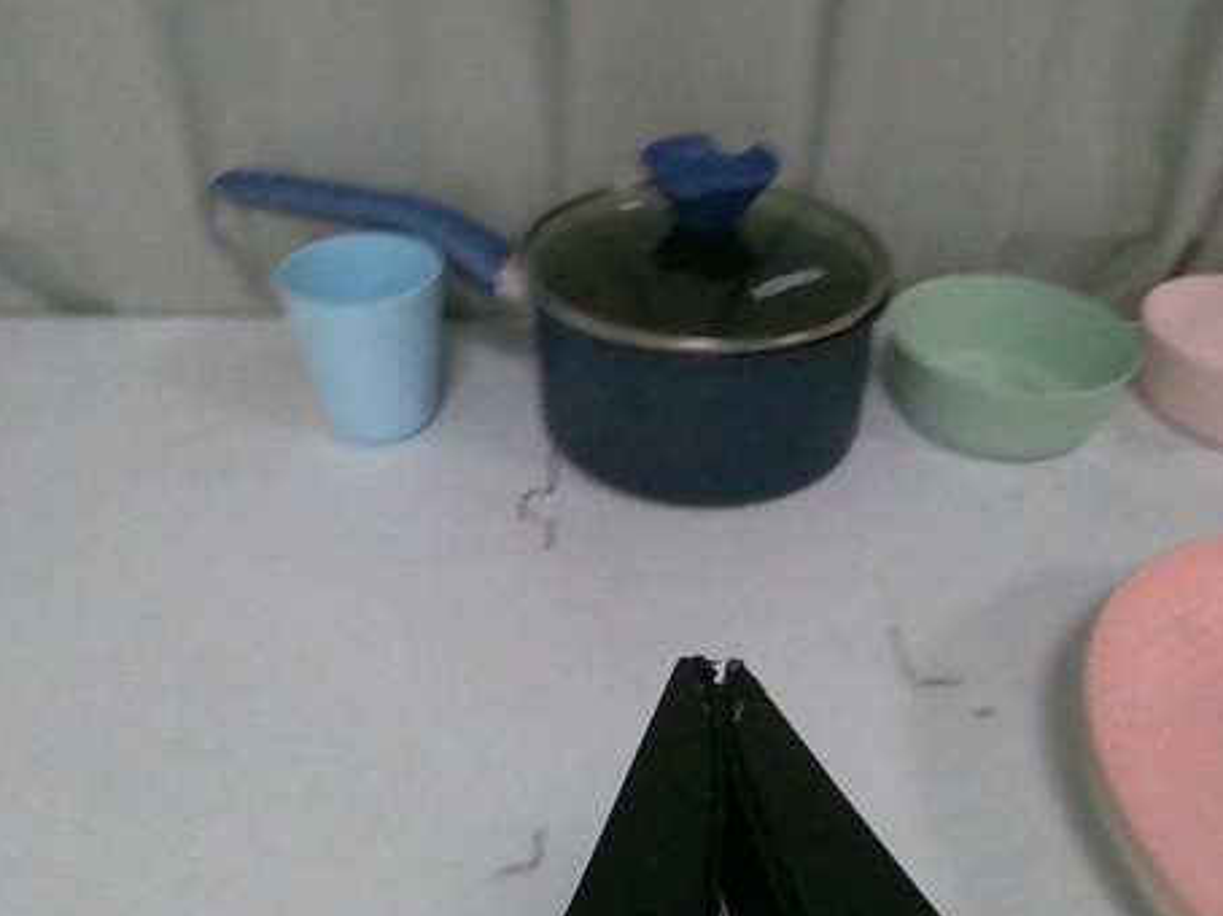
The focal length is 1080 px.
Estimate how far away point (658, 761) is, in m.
0.083
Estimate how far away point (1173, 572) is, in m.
0.390
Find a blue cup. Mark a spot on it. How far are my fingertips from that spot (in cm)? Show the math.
Where the fingertips would meet: pixel (686, 668), depth ≈ 10.2 cm
Blue cup: pixel (362, 383), depth ≈ 50.6 cm
Forward = object depth − fingertip depth = 50.6 − 10.2 = 40.4 cm
Right of the fingertips ≈ -11.7 cm
Down from the fingertips ≈ -4.8 cm
Straight-line distance = √(forward² + right² + down²) = √(40.4² + (-11.7)² + (-4.8)²) = 42.3 cm
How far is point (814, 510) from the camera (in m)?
0.492
